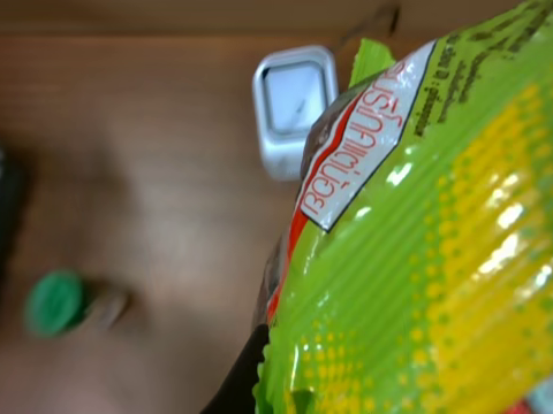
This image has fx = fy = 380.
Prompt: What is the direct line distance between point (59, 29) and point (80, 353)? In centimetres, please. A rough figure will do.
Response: 51 cm

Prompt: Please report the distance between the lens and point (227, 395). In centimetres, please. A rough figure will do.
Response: 6 cm

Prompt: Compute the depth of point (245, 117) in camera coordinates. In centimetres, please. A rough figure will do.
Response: 51 cm

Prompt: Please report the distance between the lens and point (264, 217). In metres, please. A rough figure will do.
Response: 0.47 m

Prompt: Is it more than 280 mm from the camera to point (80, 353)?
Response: yes

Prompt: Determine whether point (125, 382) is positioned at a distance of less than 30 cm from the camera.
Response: no

